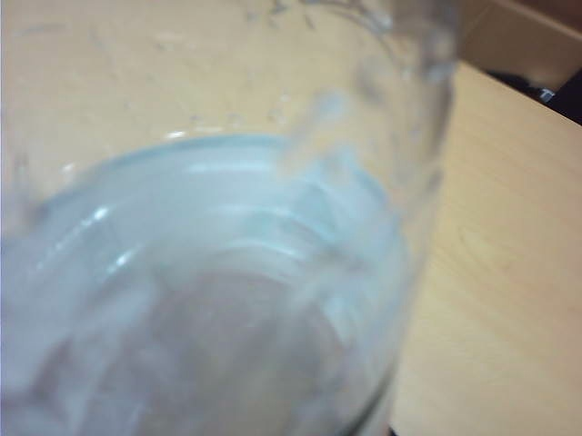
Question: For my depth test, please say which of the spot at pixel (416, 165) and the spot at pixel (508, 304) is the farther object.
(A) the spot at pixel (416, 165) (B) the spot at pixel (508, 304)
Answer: A

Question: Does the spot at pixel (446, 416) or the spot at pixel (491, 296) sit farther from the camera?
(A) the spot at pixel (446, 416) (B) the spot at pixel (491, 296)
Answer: B

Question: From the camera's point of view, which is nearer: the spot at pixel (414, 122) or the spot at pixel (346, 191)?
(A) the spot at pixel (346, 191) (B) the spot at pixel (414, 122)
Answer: A

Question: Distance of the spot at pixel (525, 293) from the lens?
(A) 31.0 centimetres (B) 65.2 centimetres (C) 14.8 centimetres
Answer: A

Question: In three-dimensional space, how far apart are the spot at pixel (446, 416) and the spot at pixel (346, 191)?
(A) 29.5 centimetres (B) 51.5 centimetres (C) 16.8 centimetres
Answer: C

